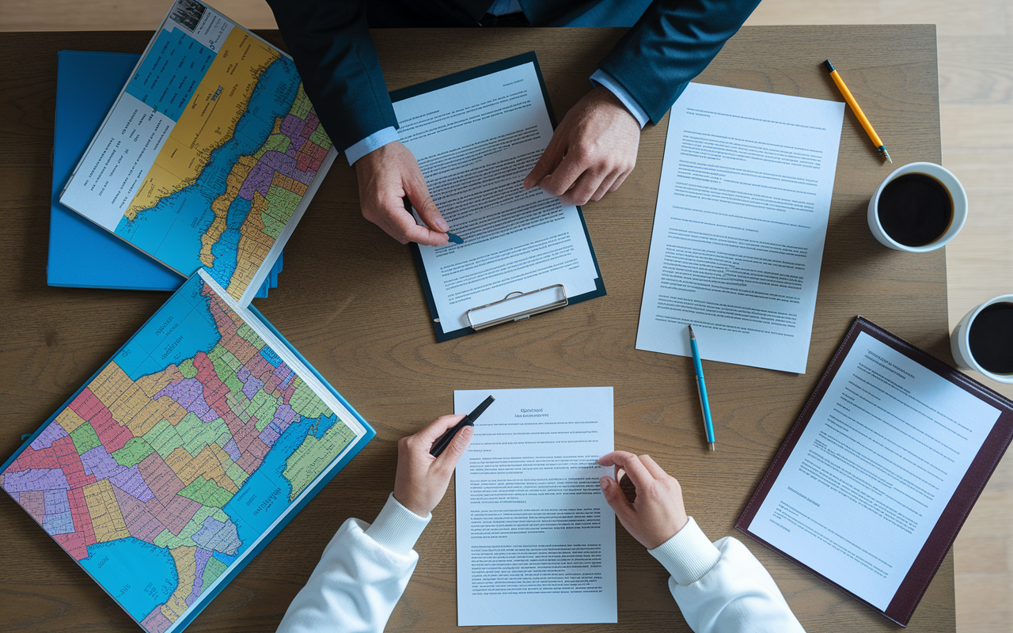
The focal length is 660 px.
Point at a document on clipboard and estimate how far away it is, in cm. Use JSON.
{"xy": [492, 198], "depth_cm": 78.6}
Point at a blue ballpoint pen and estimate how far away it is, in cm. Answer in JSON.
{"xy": [702, 391], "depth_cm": 76.9}
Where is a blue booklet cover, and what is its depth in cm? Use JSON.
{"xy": [70, 142], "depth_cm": 77.5}
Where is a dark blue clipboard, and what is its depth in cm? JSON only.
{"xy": [552, 119], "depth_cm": 79.1}
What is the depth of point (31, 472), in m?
0.758
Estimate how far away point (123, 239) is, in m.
0.765
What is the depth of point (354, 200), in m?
0.789
